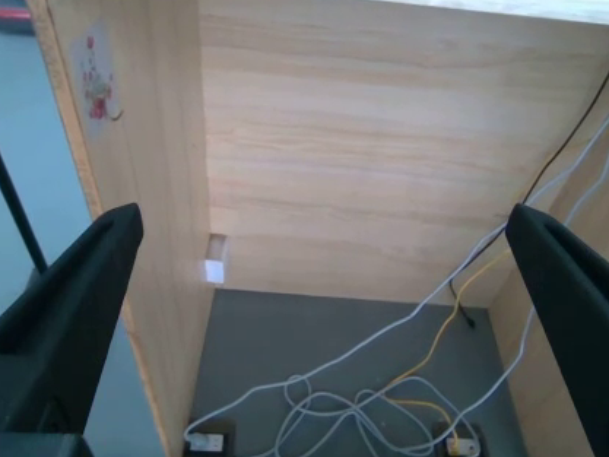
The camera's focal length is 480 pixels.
(1) How do the surface at (x=454, y=231) and the surface at (x=495, y=146) compare, which is closer to the camera?
Solution: the surface at (x=495, y=146)
(2) Can you tell how far the surface at (x=433, y=355) is from the camera?
Solution: Close to 123.1 centimetres.
(3) Need the closer of the surface at (x=192, y=81) and the surface at (x=495, y=200) to the camera.
Solution: The surface at (x=192, y=81), it seems.
(4) What's the camera's distance to the surface at (x=514, y=108)?
Solution: The surface at (x=514, y=108) sits about 92.8 centimetres away.
(5) The surface at (x=154, y=244) — depth?
Solution: Depth: 62.4 centimetres.
